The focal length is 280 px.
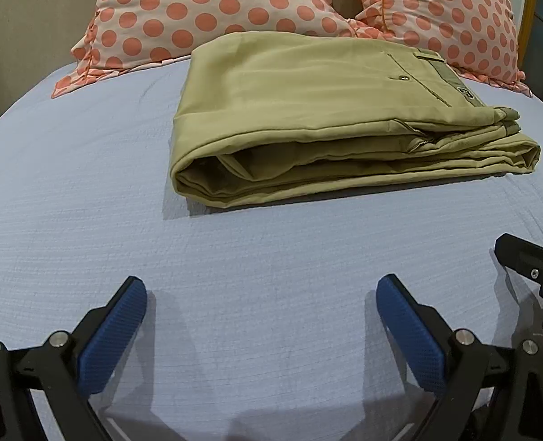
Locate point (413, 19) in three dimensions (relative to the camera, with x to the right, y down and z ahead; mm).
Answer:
(243, -331, 323)

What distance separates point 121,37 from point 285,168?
337mm

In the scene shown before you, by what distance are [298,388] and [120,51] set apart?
1.379 ft

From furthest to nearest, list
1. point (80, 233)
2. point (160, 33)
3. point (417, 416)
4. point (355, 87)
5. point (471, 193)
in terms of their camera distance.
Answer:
point (160, 33) > point (355, 87) > point (471, 193) > point (80, 233) > point (417, 416)

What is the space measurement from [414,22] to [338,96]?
320mm

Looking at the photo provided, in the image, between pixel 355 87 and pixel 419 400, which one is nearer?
pixel 419 400

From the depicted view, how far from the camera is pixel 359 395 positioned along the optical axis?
88 mm

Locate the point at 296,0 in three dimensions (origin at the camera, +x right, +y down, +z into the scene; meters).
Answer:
(0.040, -0.324, 0.312)

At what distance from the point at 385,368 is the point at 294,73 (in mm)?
234

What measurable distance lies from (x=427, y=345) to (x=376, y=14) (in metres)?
0.519

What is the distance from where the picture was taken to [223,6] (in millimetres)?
291

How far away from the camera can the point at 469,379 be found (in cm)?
4.8

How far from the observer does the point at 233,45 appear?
0.239 metres

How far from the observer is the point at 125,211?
14.2 centimetres

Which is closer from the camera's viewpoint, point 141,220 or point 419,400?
point 419,400

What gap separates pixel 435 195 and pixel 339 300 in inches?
4.03

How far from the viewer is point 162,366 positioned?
0.093 m

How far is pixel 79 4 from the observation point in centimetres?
33.8

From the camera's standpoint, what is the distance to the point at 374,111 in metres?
0.148

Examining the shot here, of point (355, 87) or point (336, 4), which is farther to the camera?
point (336, 4)

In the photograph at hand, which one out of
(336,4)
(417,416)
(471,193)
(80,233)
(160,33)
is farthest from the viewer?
(336,4)

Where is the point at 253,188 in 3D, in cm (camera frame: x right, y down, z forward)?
(-1.0, -1.8, 15.2)

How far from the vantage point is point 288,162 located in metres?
0.149
